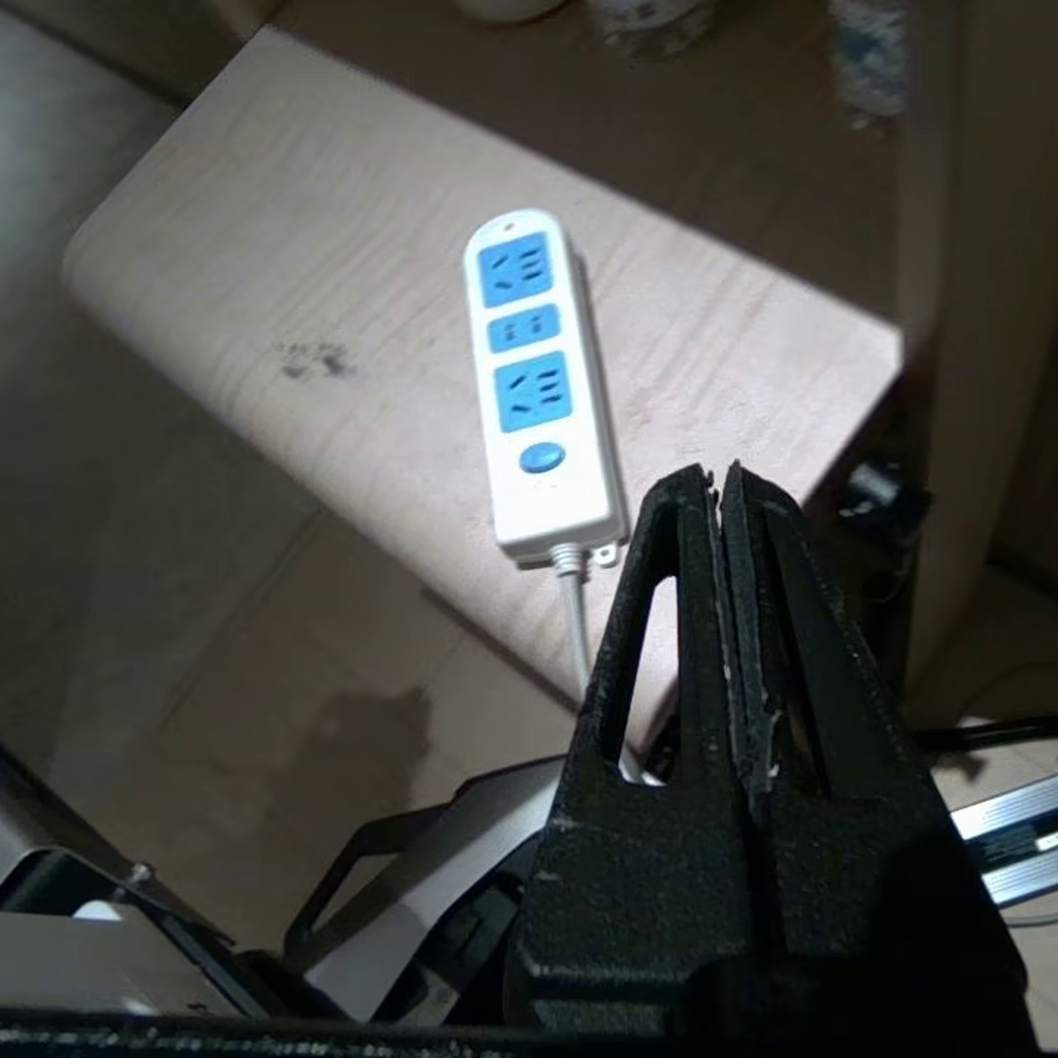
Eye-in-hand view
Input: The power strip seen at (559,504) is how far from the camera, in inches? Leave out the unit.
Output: 15.4
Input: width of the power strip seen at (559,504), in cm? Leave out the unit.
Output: 5.5
